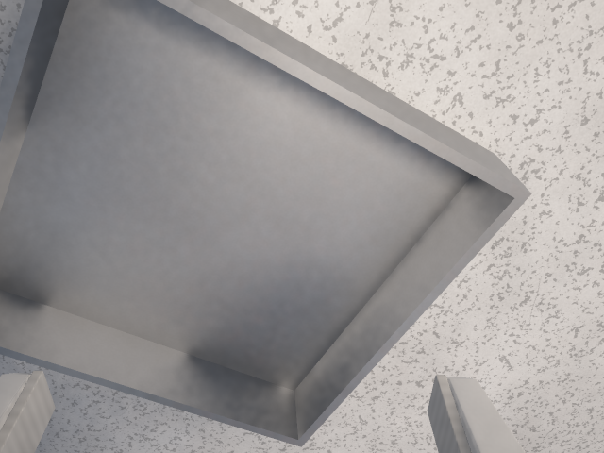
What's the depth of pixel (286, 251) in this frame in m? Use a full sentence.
The camera is separated from pixel (286, 251) by 0.184 m.

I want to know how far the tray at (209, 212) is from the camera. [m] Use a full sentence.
The tray at (209, 212) sits 0.173 m from the camera.

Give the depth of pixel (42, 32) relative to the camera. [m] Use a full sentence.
Measured from the camera, pixel (42, 32) is 0.124 m away.

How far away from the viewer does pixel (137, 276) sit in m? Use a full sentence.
The camera's distance to pixel (137, 276) comes out to 0.185 m.

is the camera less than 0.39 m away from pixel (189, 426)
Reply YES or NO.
YES.

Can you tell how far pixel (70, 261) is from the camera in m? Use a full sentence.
From the lens, pixel (70, 261) is about 0.179 m away.

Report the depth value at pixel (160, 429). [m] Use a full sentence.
The range from the camera to pixel (160, 429) is 0.236 m.

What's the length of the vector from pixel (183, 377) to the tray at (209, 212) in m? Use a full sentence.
The vector from pixel (183, 377) to the tray at (209, 212) has a length of 0.068 m.

